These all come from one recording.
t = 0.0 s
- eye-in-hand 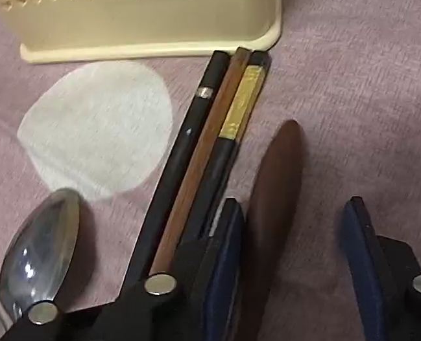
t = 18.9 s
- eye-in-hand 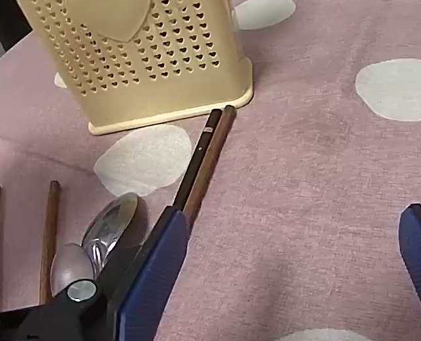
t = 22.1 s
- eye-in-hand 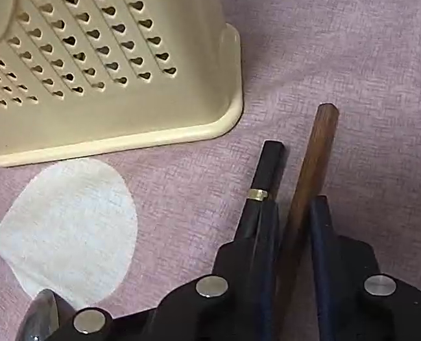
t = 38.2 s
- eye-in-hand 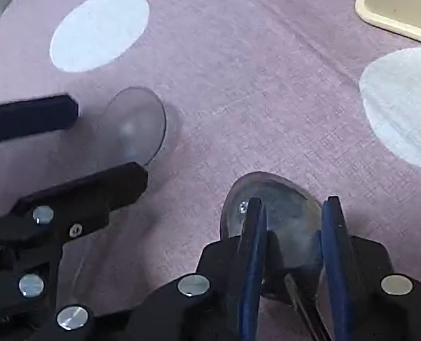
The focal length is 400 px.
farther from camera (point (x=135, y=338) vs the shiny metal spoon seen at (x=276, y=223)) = the shiny metal spoon seen at (x=276, y=223)
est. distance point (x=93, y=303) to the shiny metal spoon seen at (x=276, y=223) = 83 mm
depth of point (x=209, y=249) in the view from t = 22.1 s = 134 mm
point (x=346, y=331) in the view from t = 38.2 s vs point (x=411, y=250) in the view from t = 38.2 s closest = point (x=346, y=331) in the view from t = 38.2 s
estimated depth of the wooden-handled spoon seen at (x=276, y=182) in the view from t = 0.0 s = 127 mm
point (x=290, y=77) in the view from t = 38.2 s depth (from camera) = 175 mm
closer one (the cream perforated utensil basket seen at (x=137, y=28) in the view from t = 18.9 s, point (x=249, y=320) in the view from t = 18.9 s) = point (x=249, y=320) in the view from t = 18.9 s
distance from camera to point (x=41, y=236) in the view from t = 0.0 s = 135 mm
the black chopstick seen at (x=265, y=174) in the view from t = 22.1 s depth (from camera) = 136 mm
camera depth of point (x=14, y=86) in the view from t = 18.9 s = 425 mm
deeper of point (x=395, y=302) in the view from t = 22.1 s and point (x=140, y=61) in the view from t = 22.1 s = point (x=140, y=61) in the view from t = 22.1 s
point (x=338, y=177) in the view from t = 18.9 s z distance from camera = 208 mm
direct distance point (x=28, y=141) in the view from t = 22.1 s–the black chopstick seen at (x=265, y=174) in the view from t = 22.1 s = 105 mm
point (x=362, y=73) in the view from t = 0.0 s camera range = 145 mm
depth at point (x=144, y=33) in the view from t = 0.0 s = 159 mm
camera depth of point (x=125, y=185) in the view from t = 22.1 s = 155 mm
